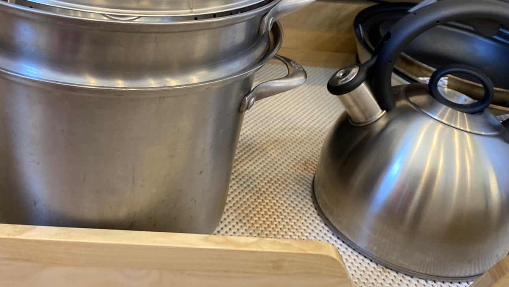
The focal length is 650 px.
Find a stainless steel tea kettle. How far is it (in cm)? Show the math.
Position in the image: (431, 152)
Edge pixels: (379, 262), (502, 2)
Size in pixels = √((502 − 379)² + (262 − 2)²) = 288 px
True size ≈ 22.7 cm
Depth = focal length × true size ÷ size in pixels = 650 × 22.7 ÷ 288 = 51.2 cm
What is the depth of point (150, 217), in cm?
49.5
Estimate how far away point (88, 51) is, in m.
0.419
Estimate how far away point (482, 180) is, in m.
0.505
